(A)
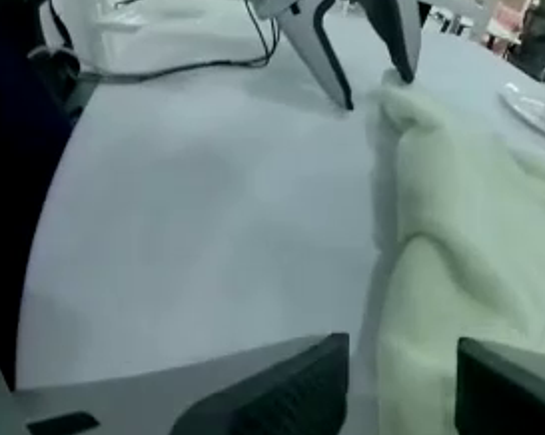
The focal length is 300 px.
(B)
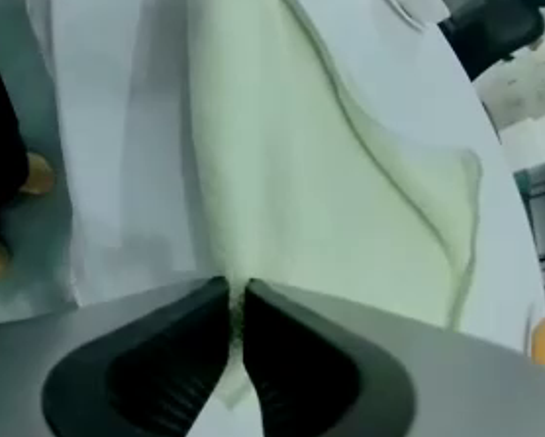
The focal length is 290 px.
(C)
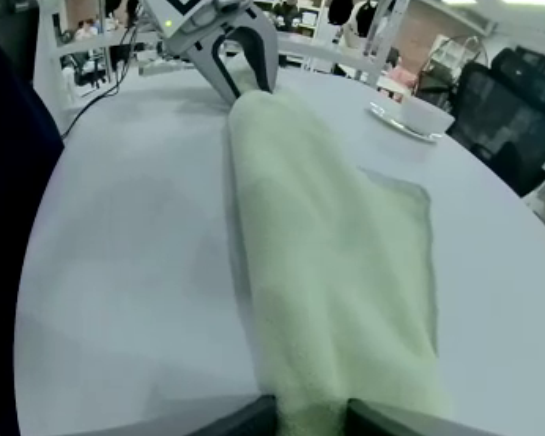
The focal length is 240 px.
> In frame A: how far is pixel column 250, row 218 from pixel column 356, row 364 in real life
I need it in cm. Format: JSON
{"result_cm": 9.9}
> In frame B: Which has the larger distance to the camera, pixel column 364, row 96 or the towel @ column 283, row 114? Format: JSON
{"result": "pixel column 364, row 96"}
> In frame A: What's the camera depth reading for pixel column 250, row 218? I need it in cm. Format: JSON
{"result_cm": 18.4}
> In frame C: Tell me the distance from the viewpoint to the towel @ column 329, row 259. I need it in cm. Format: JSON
{"result_cm": 12.6}
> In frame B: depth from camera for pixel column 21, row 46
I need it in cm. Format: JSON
{"result_cm": 60.6}
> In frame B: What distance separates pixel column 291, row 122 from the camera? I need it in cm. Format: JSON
{"result_cm": 20.8}
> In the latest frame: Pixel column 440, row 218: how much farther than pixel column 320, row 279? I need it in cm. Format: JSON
{"result_cm": 9.8}
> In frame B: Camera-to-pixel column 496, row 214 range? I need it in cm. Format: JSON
{"result_cm": 41.5}
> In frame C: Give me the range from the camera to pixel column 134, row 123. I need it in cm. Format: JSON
{"result_cm": 29.5}
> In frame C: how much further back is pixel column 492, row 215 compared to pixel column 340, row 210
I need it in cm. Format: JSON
{"result_cm": 9.5}
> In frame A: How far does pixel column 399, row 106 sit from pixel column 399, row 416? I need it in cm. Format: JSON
{"result_cm": 21.7}
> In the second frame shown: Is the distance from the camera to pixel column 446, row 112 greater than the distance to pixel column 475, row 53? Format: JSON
{"result": false}
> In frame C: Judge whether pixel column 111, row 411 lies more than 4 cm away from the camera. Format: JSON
{"result": true}
